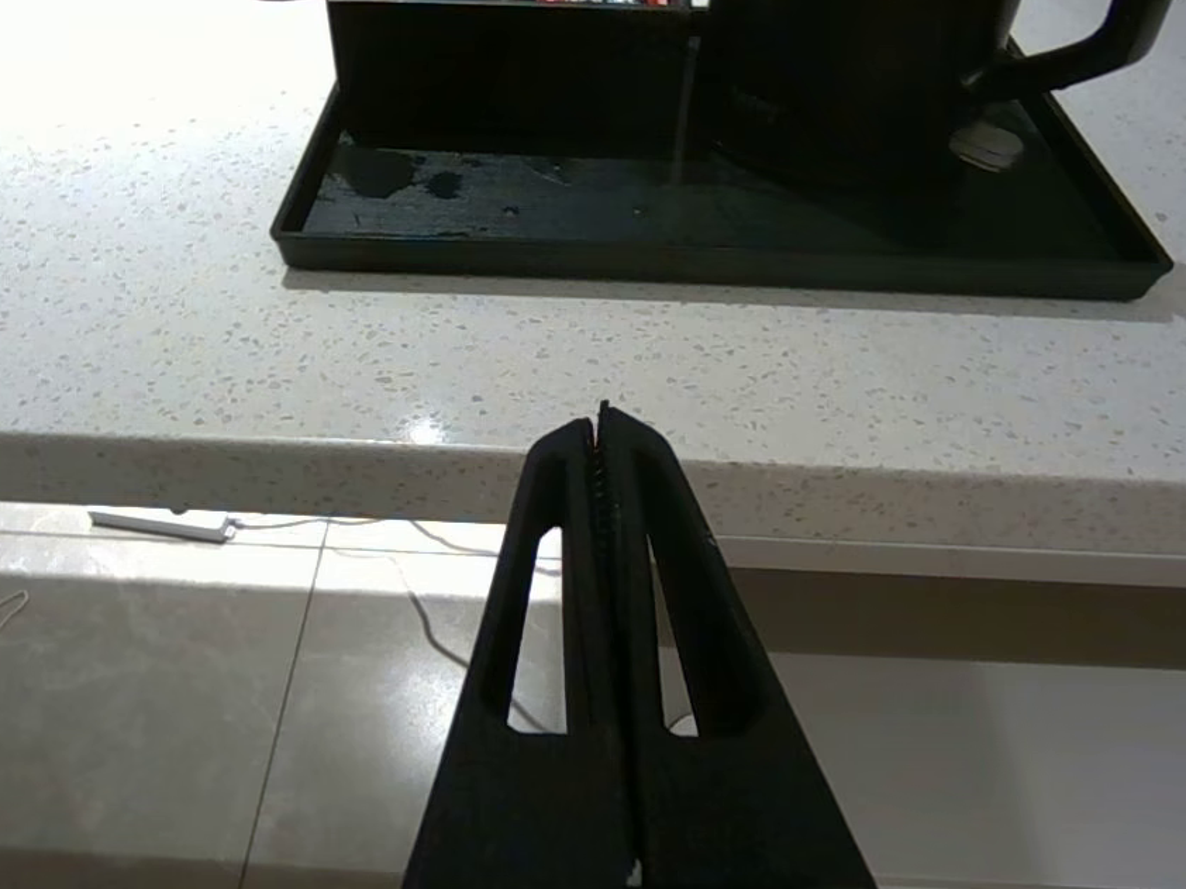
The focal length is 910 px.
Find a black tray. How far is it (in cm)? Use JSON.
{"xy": [717, 247], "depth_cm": 34.5}
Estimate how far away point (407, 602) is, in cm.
117.3
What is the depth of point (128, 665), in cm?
113.3
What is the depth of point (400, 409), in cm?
30.6
